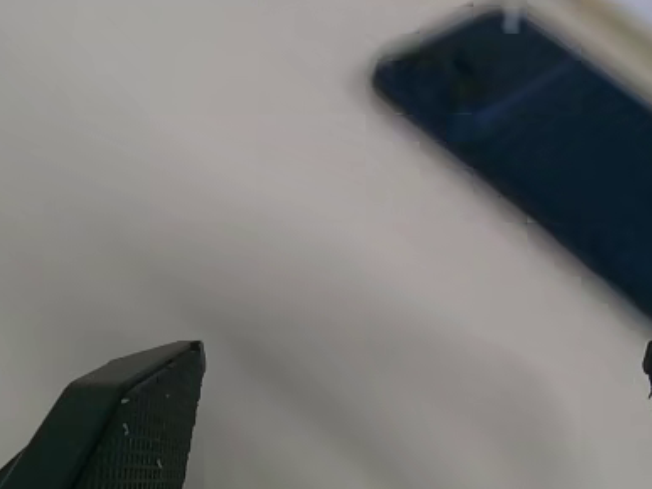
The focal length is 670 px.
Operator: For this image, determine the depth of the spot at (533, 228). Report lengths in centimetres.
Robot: 19.1
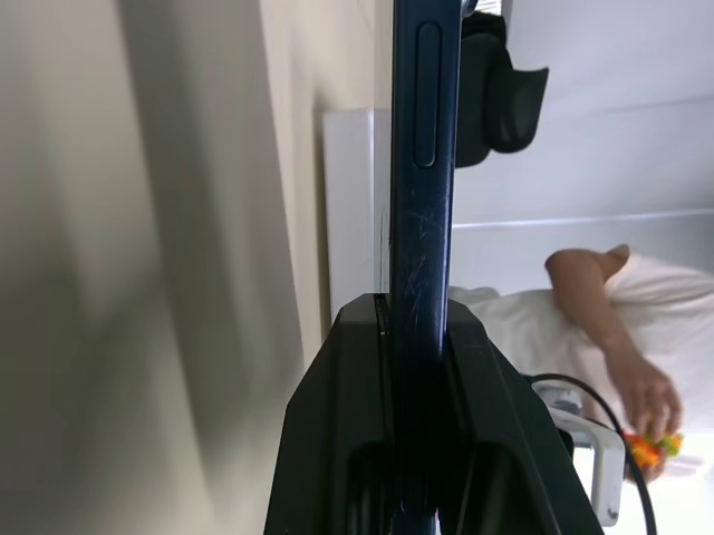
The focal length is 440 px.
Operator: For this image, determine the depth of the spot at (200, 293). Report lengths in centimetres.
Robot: 10.6
